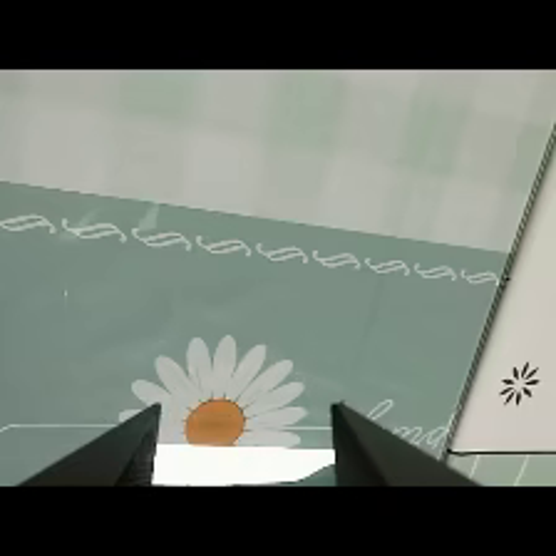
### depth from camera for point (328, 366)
roughly 14.6 inches

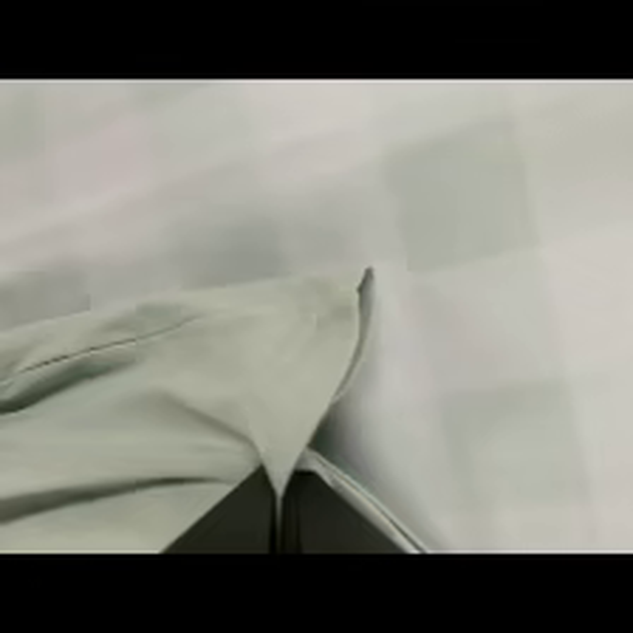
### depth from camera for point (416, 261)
roughly 8.0 inches

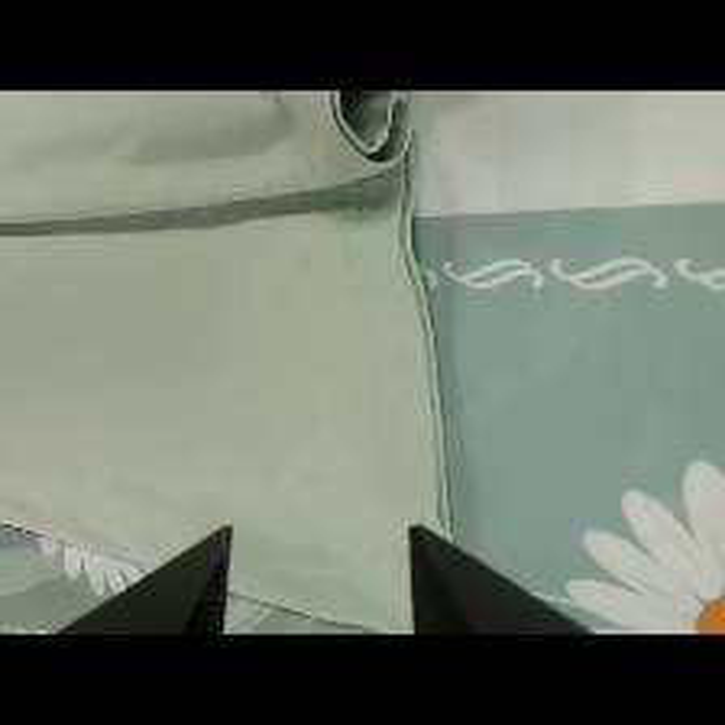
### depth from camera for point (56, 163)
roughly 12.3 inches

